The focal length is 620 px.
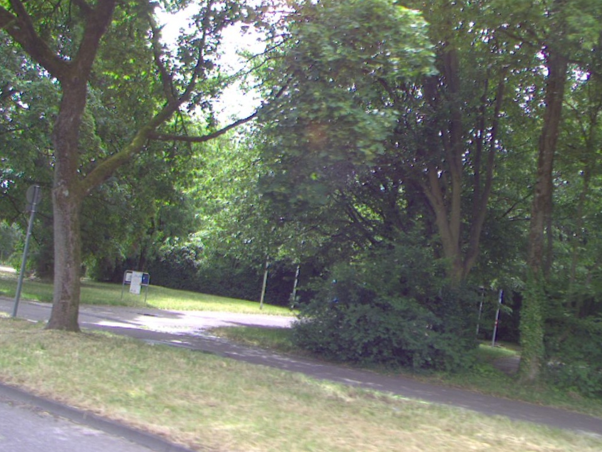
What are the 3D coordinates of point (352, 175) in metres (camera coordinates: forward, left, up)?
(15.96, -1.31, 1.22)

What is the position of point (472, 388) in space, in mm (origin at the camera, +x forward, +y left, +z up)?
(12846, -3652, -3326)

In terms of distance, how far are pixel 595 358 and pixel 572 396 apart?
3.88ft

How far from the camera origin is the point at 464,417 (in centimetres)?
847

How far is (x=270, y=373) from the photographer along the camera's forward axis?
32.5 feet

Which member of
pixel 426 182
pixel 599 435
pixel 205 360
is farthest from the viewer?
pixel 426 182

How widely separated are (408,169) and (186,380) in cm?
907

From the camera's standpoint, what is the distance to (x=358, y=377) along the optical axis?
12063 millimetres

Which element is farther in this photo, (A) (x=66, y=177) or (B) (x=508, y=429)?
(A) (x=66, y=177)

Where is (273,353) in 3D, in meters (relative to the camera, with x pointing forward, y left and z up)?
(14.31, 0.65, -2.89)

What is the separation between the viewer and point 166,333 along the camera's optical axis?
15.4 m

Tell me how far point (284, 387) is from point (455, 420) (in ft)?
8.24

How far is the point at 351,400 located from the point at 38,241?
25149 millimetres

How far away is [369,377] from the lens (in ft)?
40.5

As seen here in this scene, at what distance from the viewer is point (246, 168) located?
19611mm

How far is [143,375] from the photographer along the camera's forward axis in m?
8.01

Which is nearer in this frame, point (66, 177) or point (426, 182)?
point (66, 177)

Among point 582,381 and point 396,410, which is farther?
point 582,381

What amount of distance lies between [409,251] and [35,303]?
39.1 feet

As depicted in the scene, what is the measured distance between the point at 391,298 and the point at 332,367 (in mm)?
2187

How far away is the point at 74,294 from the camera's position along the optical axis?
422 inches

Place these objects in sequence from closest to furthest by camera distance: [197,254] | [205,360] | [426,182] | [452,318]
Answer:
[205,360], [452,318], [426,182], [197,254]

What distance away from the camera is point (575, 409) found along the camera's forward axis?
11788 millimetres
